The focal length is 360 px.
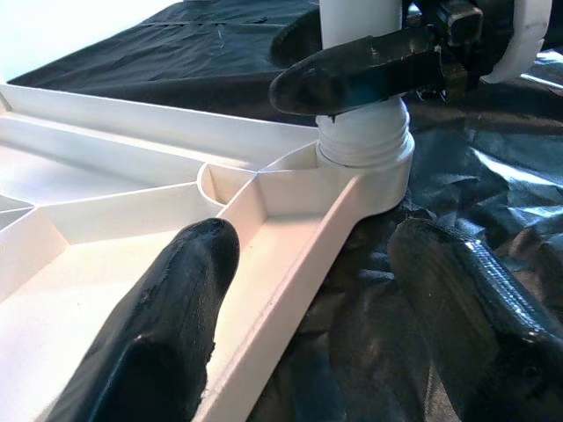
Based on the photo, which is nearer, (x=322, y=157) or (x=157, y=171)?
(x=322, y=157)

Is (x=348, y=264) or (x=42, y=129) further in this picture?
(x=42, y=129)

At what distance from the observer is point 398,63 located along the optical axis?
13.9cm

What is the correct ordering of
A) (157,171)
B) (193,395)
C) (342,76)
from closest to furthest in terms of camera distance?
(193,395) → (342,76) → (157,171)

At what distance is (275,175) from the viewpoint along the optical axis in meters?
0.19

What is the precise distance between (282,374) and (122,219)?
0.426ft

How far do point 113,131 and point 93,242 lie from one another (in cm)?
11.1

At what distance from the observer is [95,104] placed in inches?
11.18

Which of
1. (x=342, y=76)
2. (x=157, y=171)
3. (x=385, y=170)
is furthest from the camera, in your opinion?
(x=157, y=171)

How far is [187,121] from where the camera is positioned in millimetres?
246

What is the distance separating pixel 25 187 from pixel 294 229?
24.0 cm

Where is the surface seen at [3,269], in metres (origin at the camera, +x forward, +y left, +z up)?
(0.201, 0.160, -0.034)

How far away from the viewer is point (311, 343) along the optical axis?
15.5 cm

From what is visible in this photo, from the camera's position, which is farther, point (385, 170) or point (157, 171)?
point (157, 171)

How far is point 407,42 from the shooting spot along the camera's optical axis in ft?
0.45

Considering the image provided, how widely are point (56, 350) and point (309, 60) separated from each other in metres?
0.18

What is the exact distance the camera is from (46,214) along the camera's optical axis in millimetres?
209

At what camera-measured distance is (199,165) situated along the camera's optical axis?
0.22 m

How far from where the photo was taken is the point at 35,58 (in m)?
0.57

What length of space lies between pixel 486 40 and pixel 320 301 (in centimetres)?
12.6

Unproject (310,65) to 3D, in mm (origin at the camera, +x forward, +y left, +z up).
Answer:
(144, -10, 58)

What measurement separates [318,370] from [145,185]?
0.582 ft

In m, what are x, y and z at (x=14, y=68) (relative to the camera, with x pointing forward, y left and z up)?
(0.543, 0.413, 0.217)
